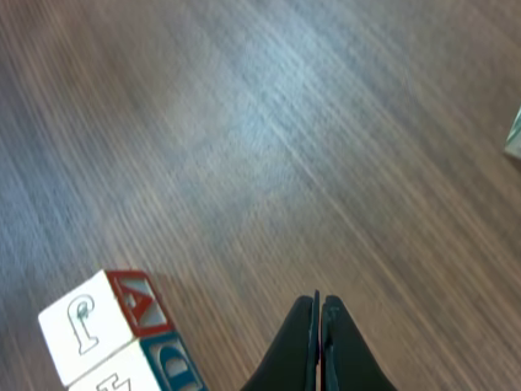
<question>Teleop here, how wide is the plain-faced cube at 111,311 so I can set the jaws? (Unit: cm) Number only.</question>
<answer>2.8</answer>
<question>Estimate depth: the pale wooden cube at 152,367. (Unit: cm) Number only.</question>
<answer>13.8</answer>
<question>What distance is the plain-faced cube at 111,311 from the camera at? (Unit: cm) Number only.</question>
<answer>14.4</answer>
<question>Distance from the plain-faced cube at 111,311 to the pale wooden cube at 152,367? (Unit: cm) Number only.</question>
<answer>2.5</answer>
